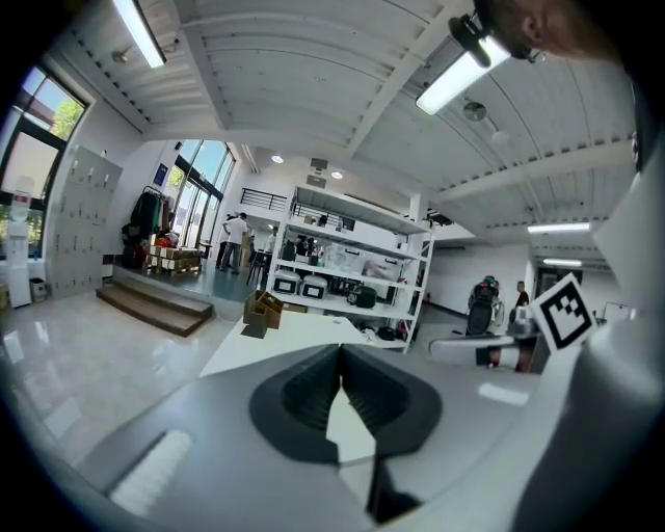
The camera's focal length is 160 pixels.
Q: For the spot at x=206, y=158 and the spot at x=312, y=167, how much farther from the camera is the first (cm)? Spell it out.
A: one hundred sixty-six centimetres
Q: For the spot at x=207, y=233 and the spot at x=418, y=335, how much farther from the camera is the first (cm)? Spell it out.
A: one hundred ninety-eight centimetres
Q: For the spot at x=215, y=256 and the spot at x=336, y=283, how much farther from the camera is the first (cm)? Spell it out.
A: sixty-nine centimetres
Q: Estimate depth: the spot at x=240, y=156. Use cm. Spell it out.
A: four hundred sixty-four centimetres
